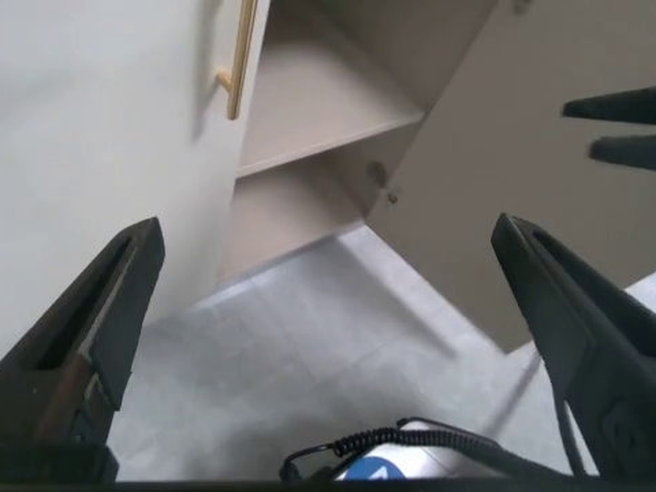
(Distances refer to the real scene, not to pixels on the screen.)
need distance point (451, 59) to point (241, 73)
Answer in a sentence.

The segment joining point (451, 59) and point (241, 73) has a length of 17.6 inches.

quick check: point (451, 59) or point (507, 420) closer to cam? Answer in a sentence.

Between point (451, 59) and point (507, 420), the lens is nearest to point (451, 59).

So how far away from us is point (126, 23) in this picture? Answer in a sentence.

From the look of it, point (126, 23) is 11.2 inches from the camera.

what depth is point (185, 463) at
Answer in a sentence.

Looking through the camera, point (185, 463) is about 28.2 inches away.

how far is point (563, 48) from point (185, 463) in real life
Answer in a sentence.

The real-world distance between point (185, 463) and point (563, 48) is approximately 32.6 inches.

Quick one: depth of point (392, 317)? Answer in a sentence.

The camera's distance to point (392, 317) comes out to 40.2 inches.

